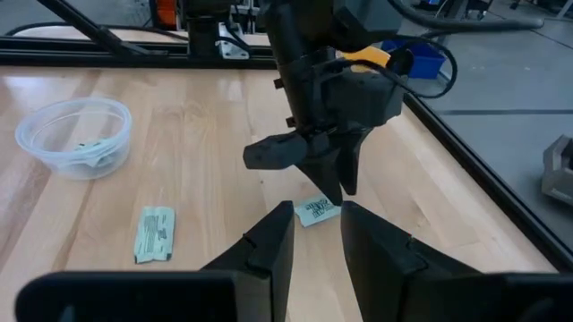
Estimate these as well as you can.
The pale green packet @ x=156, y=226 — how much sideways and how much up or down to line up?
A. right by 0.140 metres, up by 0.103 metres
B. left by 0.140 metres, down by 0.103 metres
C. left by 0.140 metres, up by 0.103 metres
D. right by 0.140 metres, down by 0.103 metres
B. left by 0.140 metres, down by 0.103 metres
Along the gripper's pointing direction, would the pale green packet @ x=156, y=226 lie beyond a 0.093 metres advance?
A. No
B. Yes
B. Yes
